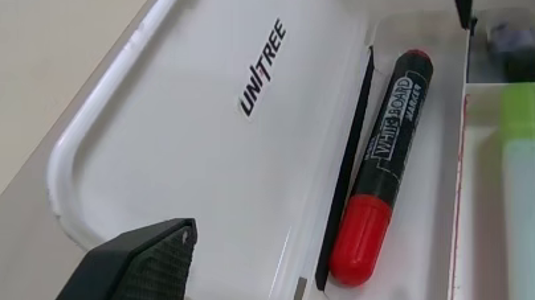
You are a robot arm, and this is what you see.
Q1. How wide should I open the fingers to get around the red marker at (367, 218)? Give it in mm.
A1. 16 mm

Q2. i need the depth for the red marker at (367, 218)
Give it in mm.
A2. 195 mm

